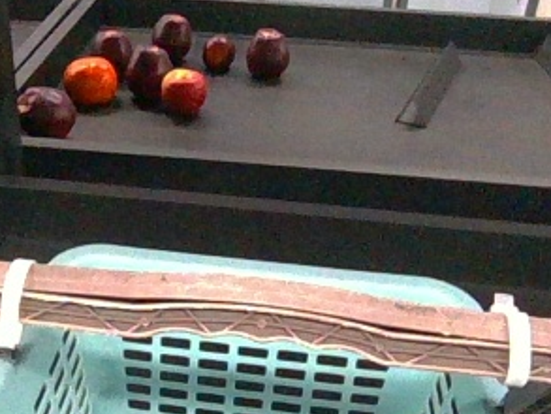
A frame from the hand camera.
### Verify: point 237,386 has smaller depth from the camera than point 463,396. Yes or no?
no

### Tell me if point 172,87 is farther away than point 484,350. Yes or no?
yes

### Estimate how far from the lens point 38,384 is.
43.4 cm

### From the camera, how far is point 446,388?
48.0 cm

### how far is point 172,87 from point 484,350 in real life
100.6 cm

### Depth of point 42,185 from the viewer?
85.1 cm

